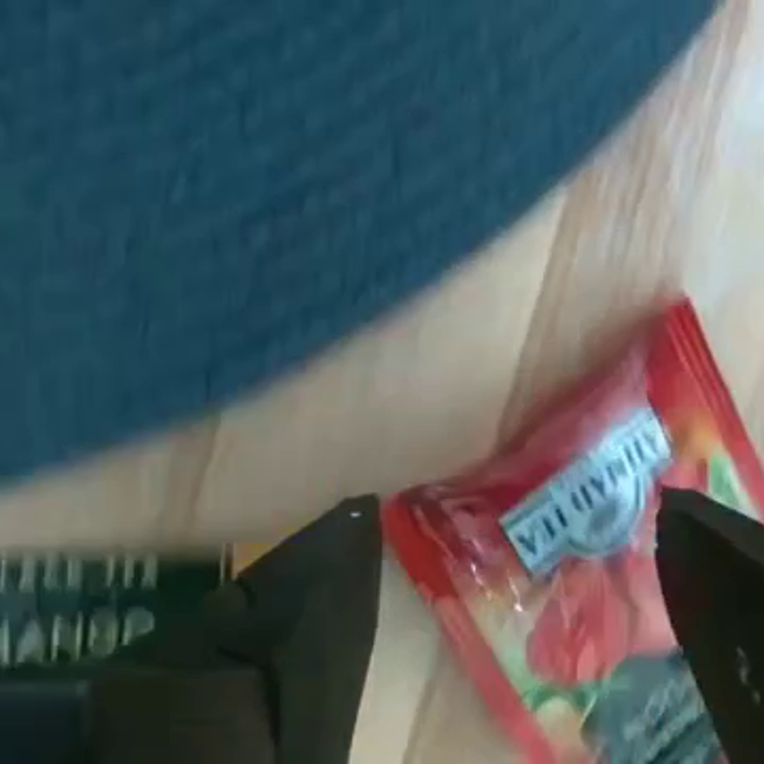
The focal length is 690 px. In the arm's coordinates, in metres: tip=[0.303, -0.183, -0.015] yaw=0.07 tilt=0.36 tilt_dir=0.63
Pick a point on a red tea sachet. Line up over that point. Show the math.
Red tea sachet: at (580, 529)
Spot straight below the gripper: (510, 509)
Gap right in the picture ≈ 0.006 m
Gap up in the picture ≈ 0.001 m
Picture right, in the arm's axes = (cos(yaw), sin(yaw)) = (cos(0.07), sin(0.07)) = (0.998, 0.070)
Picture up, in the arm's axes = (-sin(yaw), cos(yaw)) = (-0.070, 0.998)
Move = gap right × picture right + gap up × picture up = 0.006 × (0.998, 0.070) + 0.001 × (-0.070, 0.998) = (0.006, 0.001) m
Goal = tip + move = (0.303, -0.183) + (0.006, 0.001) = (0.309, -0.182) m
Distance to move = √(0.006² + 0.001²) = 0.006 m
Lined up already (within 0.02 m)? 0.006 < 0.02, so yes
